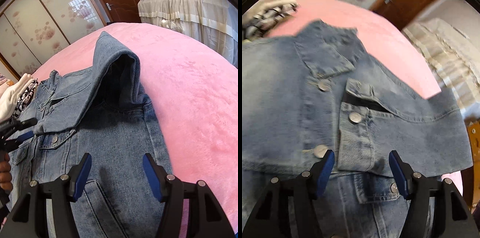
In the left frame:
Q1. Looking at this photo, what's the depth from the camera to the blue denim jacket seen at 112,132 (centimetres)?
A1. 16.2

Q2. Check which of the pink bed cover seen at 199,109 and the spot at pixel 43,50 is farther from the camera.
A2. spot at pixel 43,50

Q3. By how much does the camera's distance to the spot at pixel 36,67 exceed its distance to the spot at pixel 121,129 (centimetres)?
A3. 147.6

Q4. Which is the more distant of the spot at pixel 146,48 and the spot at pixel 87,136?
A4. spot at pixel 146,48

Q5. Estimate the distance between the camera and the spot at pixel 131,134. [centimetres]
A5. 14.8

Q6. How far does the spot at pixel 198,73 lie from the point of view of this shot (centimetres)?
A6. 16.5

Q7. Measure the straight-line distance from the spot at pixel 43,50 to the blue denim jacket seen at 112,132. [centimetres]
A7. 231.5

